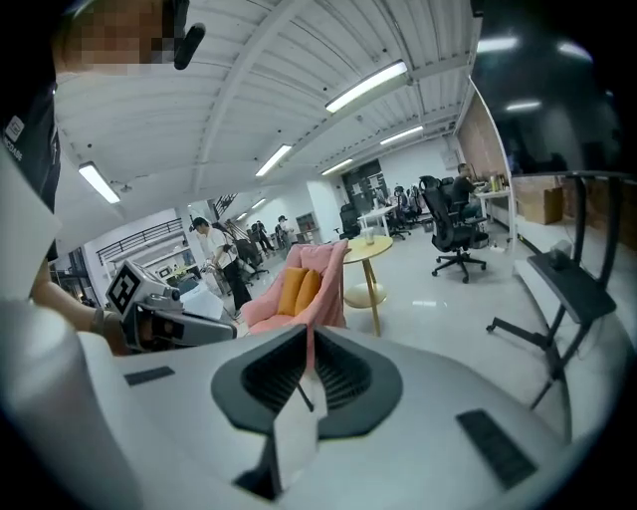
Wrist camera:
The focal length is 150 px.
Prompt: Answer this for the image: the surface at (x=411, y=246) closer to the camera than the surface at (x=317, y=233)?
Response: Yes

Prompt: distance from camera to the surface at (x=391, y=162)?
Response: 395 cm

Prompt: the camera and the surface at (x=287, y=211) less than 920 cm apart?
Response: Yes

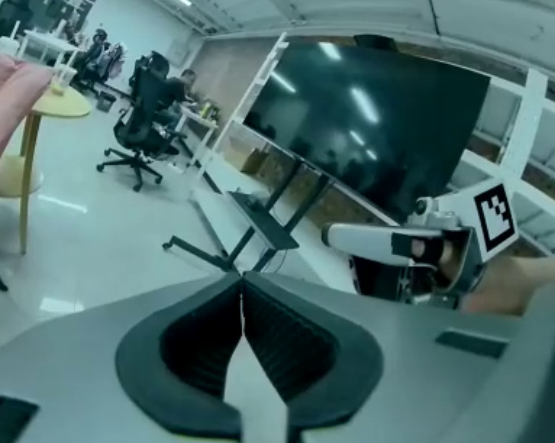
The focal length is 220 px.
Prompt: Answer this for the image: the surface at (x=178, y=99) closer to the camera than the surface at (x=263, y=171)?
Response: No

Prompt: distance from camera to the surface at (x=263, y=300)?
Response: 10 cm

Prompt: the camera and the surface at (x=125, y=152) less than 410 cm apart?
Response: Yes

